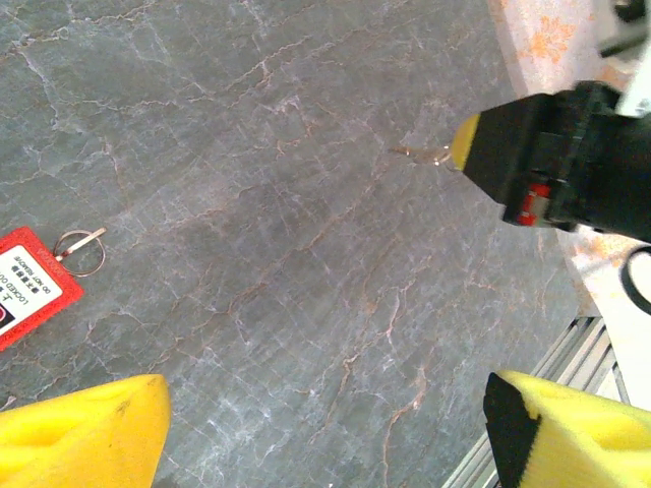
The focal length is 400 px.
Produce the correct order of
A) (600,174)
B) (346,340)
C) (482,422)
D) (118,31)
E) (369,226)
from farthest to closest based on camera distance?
(482,422), (369,226), (346,340), (118,31), (600,174)

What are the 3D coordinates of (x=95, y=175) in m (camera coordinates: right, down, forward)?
(-0.118, -0.036, 0.208)

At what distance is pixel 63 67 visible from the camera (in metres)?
0.205

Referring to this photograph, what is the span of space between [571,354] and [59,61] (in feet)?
1.949

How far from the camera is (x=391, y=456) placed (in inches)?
11.94

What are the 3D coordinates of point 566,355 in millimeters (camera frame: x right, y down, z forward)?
(309, 139, 500)

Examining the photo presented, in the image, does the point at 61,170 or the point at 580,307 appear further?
the point at 580,307

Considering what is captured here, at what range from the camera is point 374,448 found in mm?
295

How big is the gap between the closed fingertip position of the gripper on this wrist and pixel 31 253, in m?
0.150

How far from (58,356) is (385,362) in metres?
0.218

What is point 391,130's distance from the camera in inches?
13.83

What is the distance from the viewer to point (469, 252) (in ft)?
1.305

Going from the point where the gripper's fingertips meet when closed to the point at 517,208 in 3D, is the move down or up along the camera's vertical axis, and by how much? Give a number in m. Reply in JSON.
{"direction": "up", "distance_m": 0.052}

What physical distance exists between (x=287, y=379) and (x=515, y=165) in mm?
185

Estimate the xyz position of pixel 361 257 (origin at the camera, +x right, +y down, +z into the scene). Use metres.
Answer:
(0.032, 0.010, 0.311)

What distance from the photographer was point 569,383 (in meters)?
0.487

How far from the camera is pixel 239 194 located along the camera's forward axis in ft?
0.841

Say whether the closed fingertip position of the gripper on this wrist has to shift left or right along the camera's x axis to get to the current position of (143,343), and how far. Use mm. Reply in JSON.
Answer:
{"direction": "left", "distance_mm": 95}

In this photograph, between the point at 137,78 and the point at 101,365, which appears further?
the point at 137,78

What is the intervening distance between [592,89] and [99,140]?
0.234m

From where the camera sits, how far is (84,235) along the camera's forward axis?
201 millimetres

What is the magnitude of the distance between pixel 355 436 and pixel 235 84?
10.16 inches

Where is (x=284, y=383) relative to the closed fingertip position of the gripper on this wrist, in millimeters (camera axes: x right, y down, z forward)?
(-25, 55, 164)

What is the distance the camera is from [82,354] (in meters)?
0.195

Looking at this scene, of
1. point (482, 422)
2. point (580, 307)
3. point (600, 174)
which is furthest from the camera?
point (580, 307)

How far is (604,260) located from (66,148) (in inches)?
24.77

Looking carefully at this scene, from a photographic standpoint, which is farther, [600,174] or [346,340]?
[346,340]
